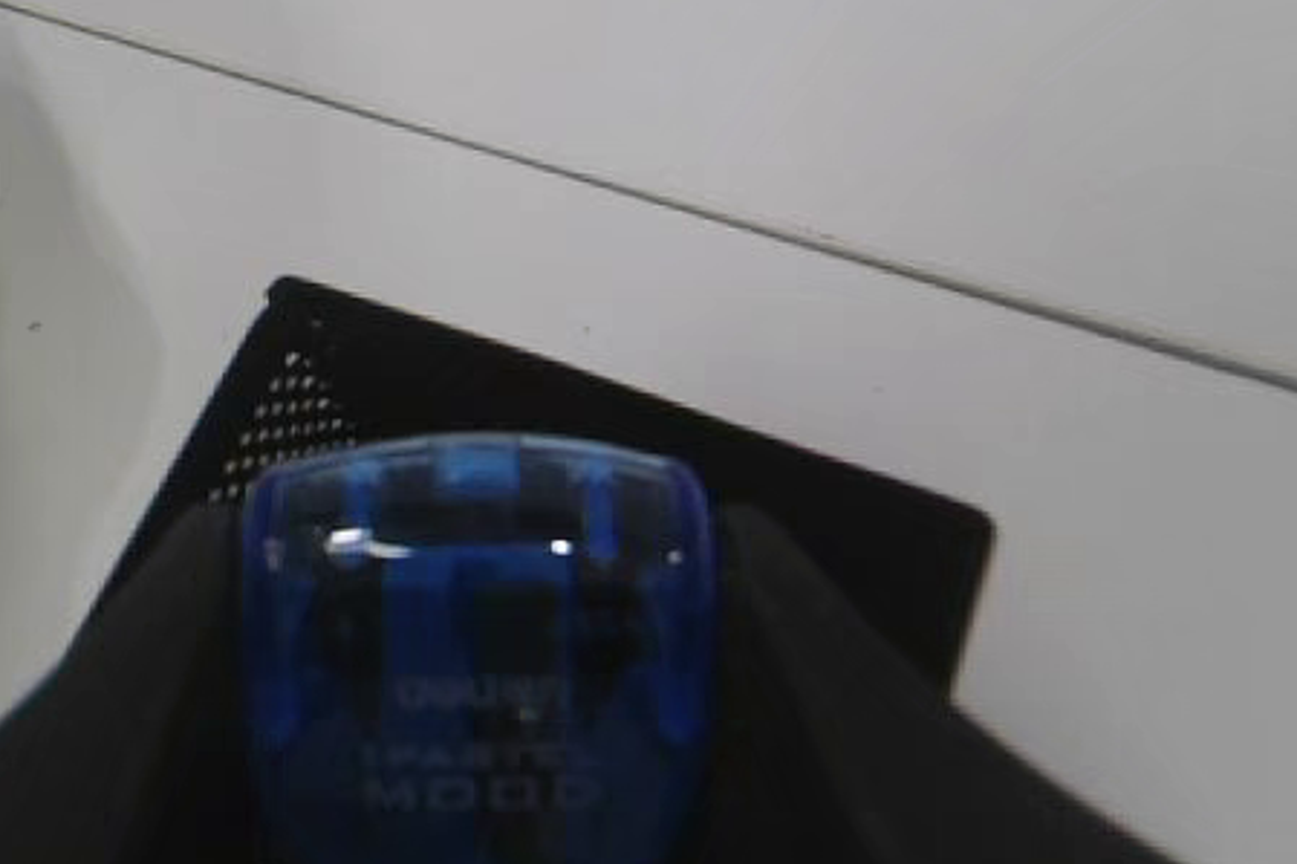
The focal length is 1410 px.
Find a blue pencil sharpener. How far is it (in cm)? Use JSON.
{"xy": [483, 608], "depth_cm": 10.2}
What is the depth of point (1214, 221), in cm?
24.3
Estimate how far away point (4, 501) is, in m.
0.265
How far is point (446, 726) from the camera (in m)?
0.102
